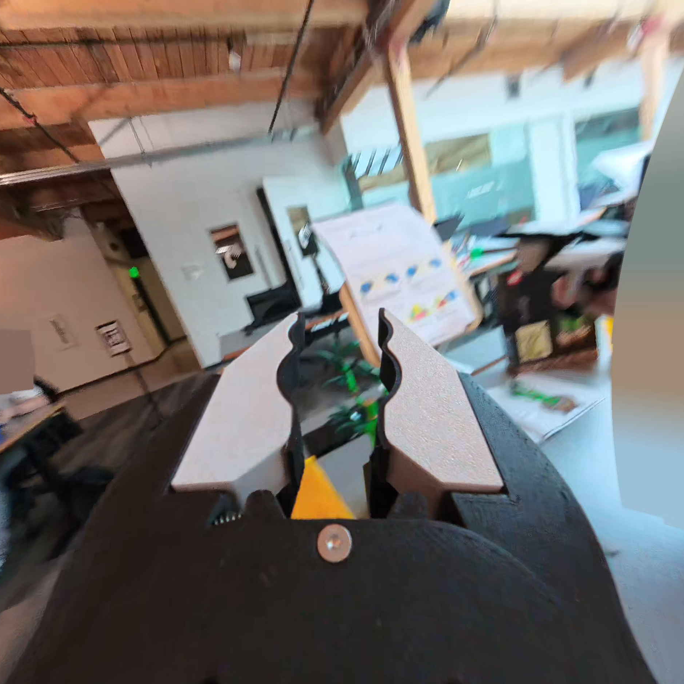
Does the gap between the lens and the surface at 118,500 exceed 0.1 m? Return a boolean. False
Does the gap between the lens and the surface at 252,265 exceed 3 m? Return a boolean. True
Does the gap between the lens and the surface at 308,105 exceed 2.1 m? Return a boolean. True
